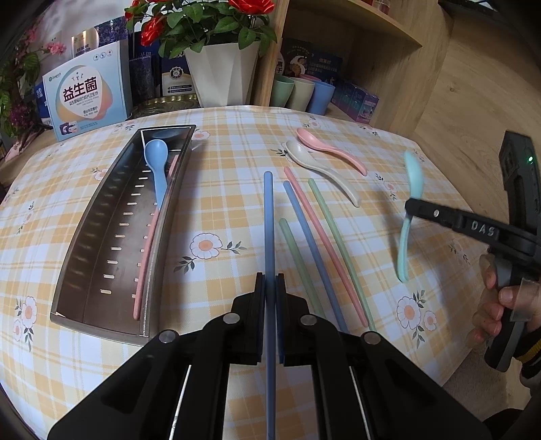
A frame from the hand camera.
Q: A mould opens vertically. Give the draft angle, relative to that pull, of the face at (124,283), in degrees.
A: 90
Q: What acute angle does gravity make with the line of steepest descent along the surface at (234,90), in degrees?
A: 9
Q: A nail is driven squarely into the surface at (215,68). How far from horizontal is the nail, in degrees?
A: 15
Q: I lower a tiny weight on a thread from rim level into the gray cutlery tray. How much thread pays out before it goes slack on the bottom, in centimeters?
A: 3.9
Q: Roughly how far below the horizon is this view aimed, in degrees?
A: 48
